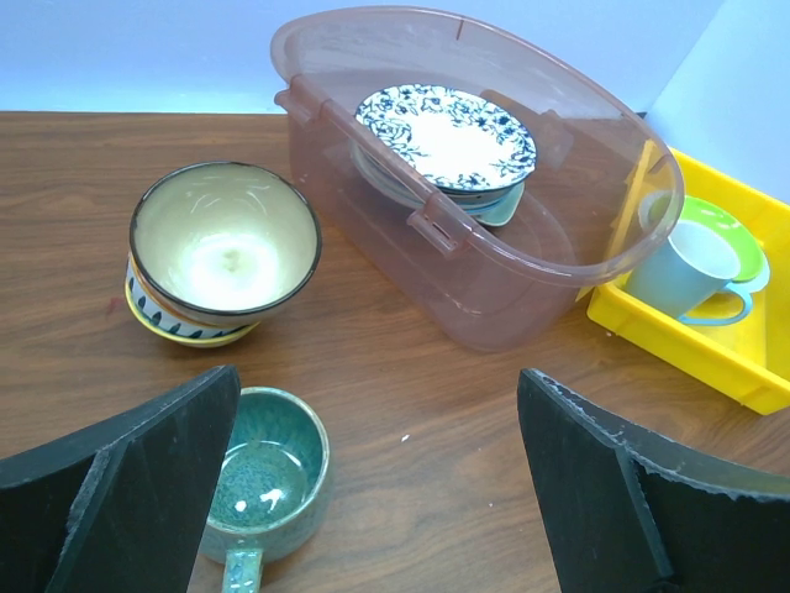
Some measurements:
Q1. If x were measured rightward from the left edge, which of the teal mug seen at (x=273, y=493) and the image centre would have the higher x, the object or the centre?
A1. The centre.

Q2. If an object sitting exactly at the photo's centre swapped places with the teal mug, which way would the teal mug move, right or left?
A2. Right.

